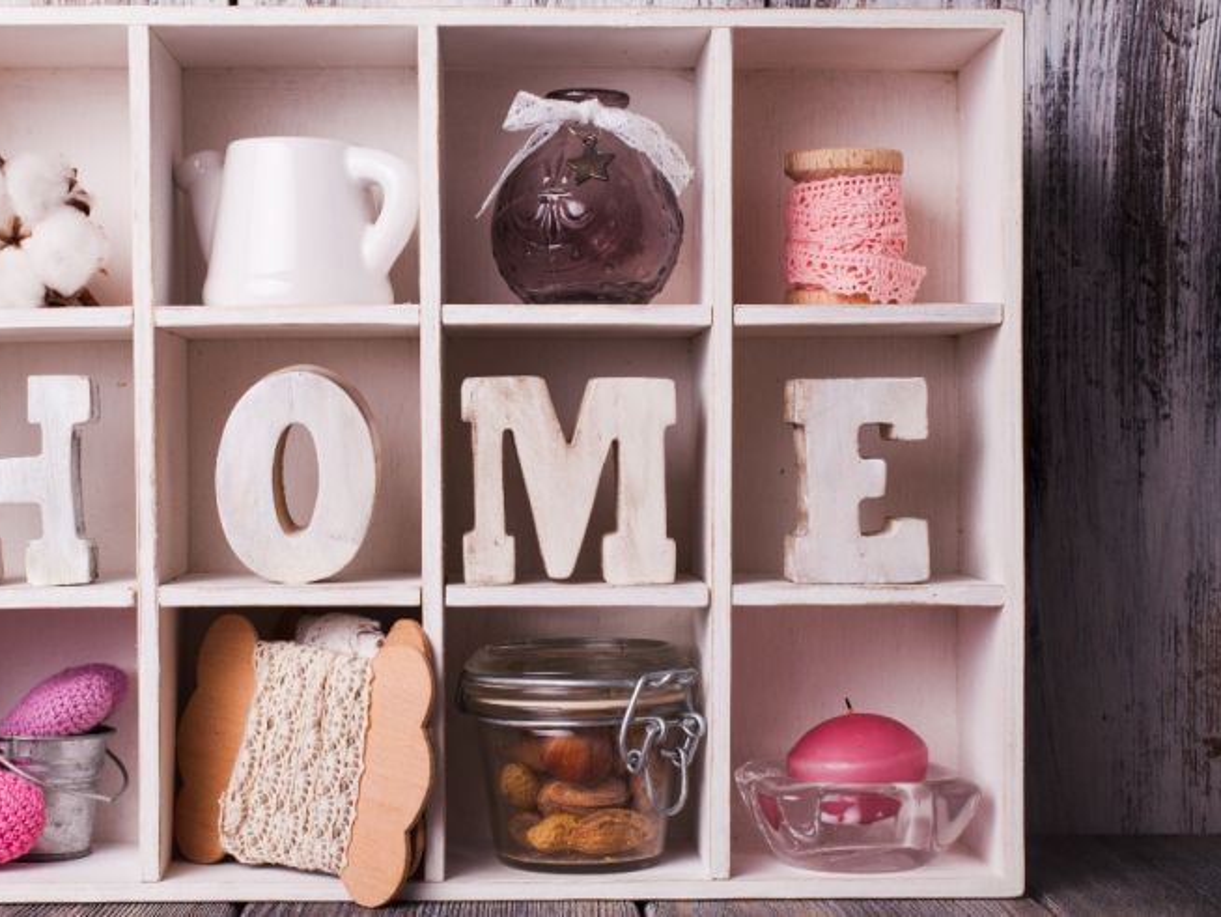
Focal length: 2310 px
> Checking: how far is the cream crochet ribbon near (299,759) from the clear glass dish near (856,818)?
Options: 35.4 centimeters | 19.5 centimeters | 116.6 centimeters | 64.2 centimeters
19.5 centimeters
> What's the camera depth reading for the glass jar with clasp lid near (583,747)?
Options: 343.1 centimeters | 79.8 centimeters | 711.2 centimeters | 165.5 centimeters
79.8 centimeters
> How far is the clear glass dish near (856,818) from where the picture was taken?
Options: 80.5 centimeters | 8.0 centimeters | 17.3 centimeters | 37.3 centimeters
80.5 centimeters
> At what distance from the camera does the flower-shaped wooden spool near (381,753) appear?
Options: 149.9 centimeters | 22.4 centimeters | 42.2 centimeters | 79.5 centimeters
79.5 centimeters
